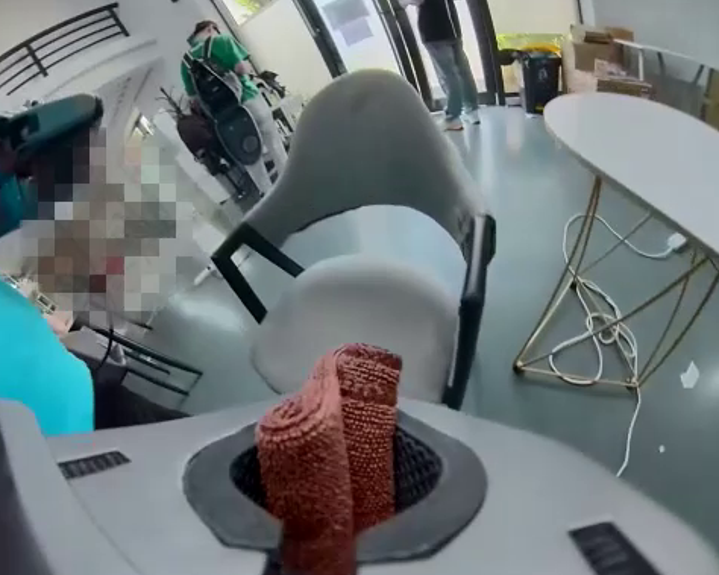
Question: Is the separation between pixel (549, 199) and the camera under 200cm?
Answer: Yes.

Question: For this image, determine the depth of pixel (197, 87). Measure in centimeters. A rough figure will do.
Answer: 106

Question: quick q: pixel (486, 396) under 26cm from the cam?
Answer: No.

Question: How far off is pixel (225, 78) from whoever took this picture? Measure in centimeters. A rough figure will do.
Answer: 105

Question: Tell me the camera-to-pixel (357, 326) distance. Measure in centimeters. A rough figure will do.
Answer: 43

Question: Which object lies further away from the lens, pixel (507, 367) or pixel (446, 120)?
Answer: pixel (446, 120)

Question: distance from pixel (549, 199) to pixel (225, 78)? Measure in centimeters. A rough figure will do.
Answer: 210

